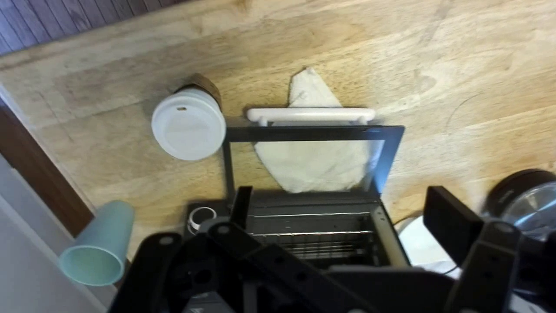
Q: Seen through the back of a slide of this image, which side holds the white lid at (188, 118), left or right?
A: right
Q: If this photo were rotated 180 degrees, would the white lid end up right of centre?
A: yes
